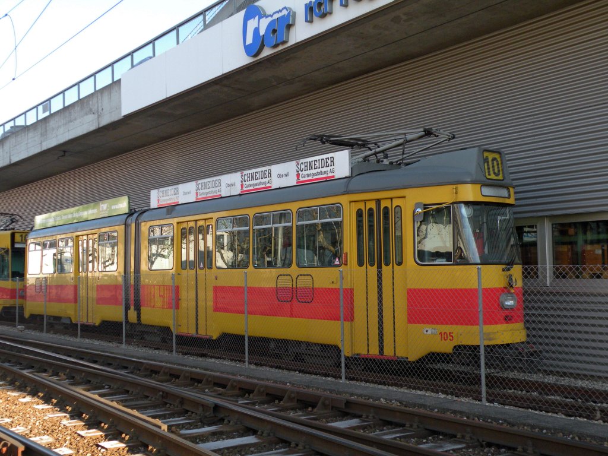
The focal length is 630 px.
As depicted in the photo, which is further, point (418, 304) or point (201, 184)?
point (201, 184)

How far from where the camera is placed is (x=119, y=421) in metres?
7.08

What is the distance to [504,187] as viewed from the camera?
9953 millimetres

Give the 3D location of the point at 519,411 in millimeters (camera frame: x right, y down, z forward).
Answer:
(2624, 2233, 7703)

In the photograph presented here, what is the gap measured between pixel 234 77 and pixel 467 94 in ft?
20.4

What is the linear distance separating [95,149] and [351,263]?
17996 millimetres

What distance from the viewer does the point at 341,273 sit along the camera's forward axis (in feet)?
31.6

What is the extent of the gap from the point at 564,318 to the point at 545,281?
0.78m

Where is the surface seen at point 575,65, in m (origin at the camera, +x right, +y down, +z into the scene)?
(4.92, -2.96, 11.46)

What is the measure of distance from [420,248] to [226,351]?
5653mm

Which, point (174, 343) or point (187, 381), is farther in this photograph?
point (174, 343)

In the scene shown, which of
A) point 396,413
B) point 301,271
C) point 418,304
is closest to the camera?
point 396,413

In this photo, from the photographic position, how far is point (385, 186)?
399 inches

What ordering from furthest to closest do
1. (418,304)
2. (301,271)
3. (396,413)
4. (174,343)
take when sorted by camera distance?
(174,343), (301,271), (418,304), (396,413)

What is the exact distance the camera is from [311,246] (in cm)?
1115

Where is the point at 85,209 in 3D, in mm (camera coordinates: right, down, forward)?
(-6718, -558, 19453)

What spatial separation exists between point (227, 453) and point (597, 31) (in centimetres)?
951

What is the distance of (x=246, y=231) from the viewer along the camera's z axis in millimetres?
12625

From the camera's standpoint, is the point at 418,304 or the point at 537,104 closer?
the point at 418,304

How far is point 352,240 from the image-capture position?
410 inches

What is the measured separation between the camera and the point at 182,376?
33.9 feet

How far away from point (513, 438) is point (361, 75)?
37.1ft

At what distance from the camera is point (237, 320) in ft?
41.9
